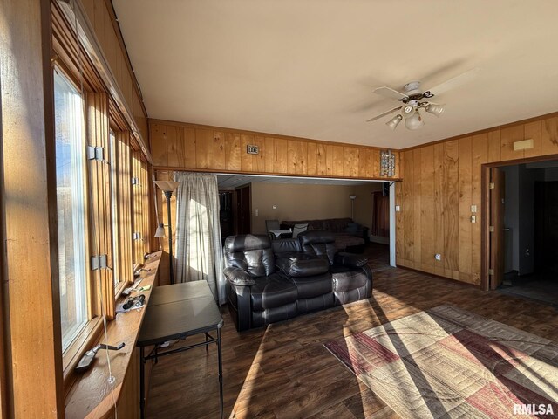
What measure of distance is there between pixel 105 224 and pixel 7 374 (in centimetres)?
83

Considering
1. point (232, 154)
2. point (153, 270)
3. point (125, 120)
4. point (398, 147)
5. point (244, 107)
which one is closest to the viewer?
point (125, 120)

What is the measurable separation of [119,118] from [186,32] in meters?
0.78

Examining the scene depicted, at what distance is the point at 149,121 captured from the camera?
10.3 ft

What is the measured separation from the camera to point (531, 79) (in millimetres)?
2209

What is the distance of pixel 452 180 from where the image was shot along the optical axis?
4.26 meters

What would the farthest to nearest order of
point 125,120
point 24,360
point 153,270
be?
point 153,270
point 125,120
point 24,360

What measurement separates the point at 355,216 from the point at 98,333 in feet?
29.8

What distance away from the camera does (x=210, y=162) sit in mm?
3465

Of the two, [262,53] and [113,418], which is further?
[262,53]

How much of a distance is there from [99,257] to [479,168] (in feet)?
17.1

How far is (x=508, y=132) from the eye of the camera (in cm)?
354

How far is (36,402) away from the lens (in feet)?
2.05

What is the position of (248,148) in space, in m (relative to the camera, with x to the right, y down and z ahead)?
(-0.50, -0.98, 3.70)

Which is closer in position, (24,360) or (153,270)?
(24,360)

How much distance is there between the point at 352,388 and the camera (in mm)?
1858

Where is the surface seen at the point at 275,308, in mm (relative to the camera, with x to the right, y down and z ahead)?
(-39, 1249, 2887)

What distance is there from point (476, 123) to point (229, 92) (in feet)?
12.0

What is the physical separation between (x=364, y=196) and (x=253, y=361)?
25.7 feet

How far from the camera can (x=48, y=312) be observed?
2.12ft

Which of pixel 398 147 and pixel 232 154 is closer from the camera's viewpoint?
pixel 232 154

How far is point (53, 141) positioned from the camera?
2.24 feet

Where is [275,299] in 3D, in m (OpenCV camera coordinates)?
(-0.04, 1.12, 2.85)
